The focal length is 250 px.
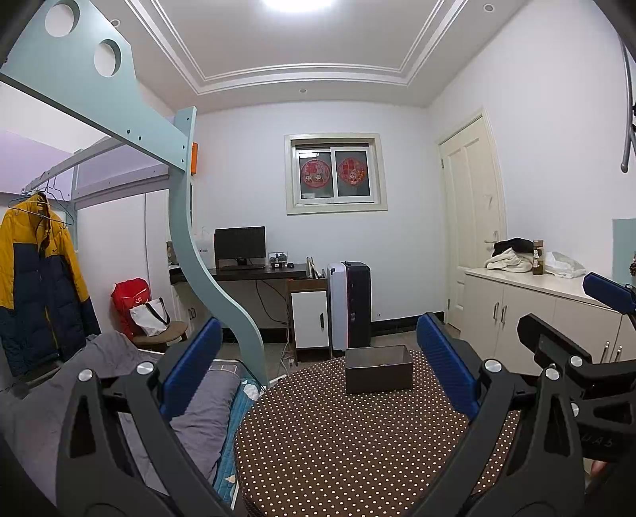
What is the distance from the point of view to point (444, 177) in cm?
235.7

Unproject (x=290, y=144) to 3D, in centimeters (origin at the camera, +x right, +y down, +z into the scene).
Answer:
(-30.3, -105.5, 238.2)

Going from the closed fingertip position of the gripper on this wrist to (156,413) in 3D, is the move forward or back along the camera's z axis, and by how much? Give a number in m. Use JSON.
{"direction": "back", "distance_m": 0.085}

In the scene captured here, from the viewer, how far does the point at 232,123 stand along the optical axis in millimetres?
2322

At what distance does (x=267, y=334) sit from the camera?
2.330 metres

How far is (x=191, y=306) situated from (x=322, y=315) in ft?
4.230

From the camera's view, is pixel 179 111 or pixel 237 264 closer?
pixel 179 111

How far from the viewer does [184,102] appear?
1955 millimetres

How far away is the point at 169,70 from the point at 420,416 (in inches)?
100.55

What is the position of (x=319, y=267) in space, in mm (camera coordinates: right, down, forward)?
(1, 207, 2383)

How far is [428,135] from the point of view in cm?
244.0

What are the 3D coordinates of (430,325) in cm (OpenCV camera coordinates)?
(4.8, 3.4, 9.6)

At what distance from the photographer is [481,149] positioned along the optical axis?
5.339ft

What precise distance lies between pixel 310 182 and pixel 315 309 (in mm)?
1321

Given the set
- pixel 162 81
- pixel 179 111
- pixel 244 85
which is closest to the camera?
pixel 179 111

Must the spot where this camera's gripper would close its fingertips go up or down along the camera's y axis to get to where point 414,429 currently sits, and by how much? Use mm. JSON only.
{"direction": "down", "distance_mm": 270}

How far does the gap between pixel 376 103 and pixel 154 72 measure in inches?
91.35

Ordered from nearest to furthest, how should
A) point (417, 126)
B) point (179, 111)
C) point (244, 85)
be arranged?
point (179, 111)
point (244, 85)
point (417, 126)

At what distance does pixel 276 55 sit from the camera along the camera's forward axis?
66.48 inches

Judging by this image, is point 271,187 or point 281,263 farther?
point 271,187

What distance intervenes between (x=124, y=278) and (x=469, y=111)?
10.377 feet

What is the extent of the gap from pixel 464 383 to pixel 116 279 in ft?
6.369

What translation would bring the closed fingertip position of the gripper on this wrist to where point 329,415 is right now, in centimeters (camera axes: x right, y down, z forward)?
(1.9, 27.5, 24.4)

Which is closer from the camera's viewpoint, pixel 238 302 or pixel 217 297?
pixel 217 297

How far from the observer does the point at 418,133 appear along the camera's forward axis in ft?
7.997

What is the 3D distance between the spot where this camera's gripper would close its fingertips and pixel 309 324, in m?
1.750

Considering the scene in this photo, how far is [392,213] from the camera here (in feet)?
7.997
